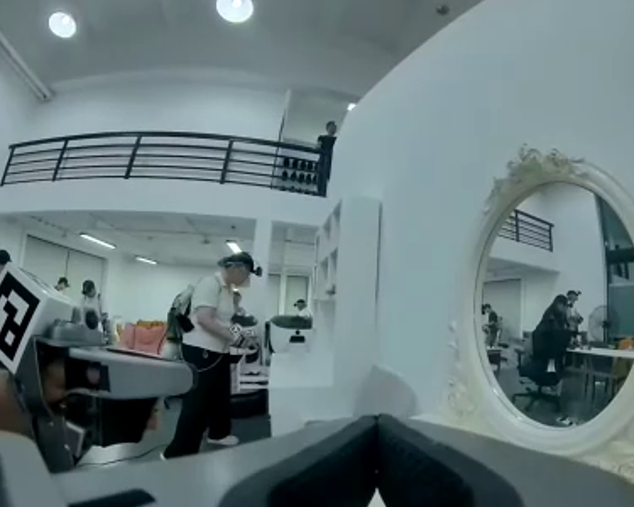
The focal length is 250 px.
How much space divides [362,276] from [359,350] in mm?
441

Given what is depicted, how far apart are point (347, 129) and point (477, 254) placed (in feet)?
9.382

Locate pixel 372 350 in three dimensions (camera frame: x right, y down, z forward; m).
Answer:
(0.314, 0.568, 1.390)

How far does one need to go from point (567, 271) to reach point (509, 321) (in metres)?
0.205

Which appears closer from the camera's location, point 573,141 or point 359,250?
point 573,141

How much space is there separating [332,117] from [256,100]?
155.0 cm

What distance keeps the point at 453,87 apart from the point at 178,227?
4.509 meters

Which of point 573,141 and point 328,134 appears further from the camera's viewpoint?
point 328,134

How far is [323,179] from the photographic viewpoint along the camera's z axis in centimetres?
403.7

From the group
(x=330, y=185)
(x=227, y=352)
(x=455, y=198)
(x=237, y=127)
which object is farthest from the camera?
(x=237, y=127)

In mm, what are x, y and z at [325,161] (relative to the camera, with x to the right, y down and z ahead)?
(106, -1496, 4138)

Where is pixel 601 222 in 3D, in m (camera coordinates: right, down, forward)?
(0.541, -0.088, 0.312)

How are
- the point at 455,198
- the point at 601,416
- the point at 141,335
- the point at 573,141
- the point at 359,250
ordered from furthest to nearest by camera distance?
the point at 141,335 > the point at 359,250 > the point at 455,198 > the point at 573,141 > the point at 601,416

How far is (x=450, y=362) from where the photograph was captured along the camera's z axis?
68.0 centimetres

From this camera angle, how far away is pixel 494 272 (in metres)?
0.600

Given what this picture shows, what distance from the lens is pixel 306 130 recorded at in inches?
203.03

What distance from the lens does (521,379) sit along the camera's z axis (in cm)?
44.2

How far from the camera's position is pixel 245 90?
172.70 inches

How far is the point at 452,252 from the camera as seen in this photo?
802 millimetres

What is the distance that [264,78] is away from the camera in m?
4.208

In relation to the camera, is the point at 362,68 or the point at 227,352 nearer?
the point at 227,352

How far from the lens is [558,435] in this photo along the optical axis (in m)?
0.285

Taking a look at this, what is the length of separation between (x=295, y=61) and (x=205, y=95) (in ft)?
5.379
